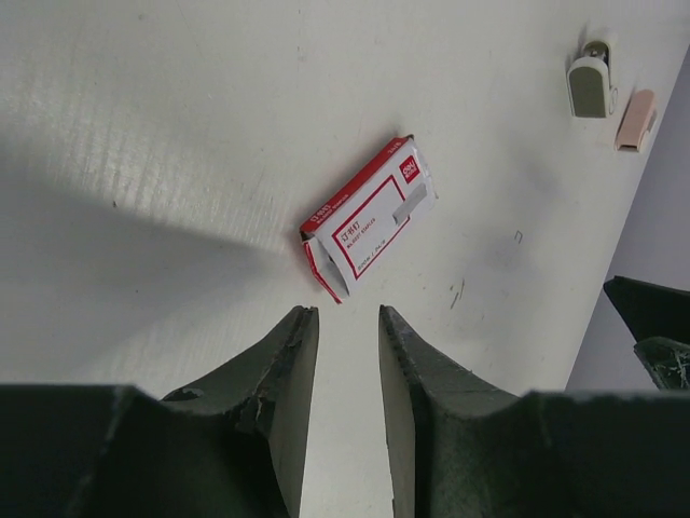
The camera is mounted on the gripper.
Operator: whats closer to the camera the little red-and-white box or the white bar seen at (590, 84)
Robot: The little red-and-white box.
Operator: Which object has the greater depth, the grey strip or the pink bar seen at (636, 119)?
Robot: The pink bar.
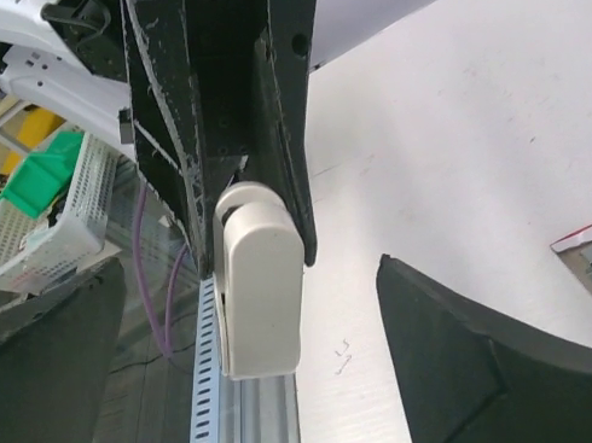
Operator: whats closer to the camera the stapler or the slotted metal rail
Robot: The stapler.
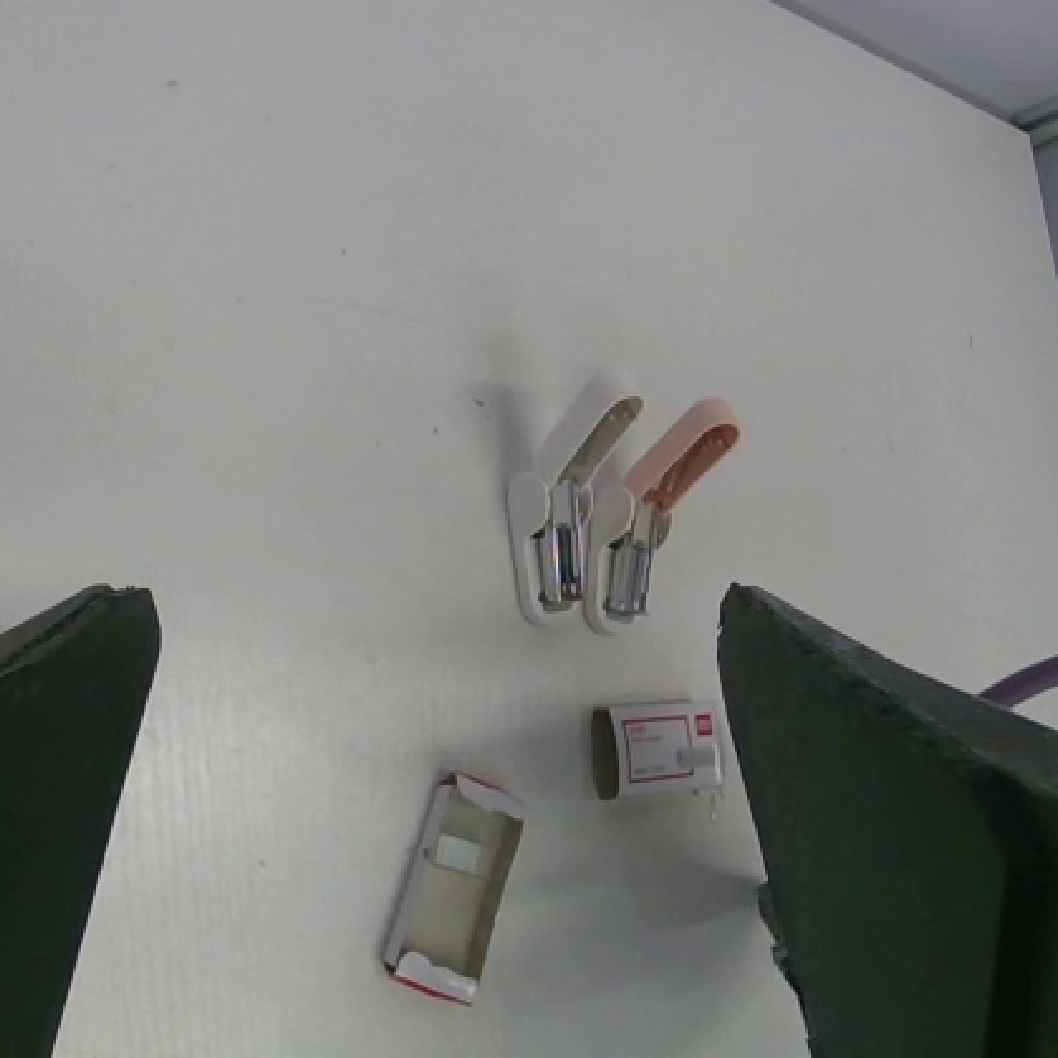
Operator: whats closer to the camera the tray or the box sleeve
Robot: The tray.
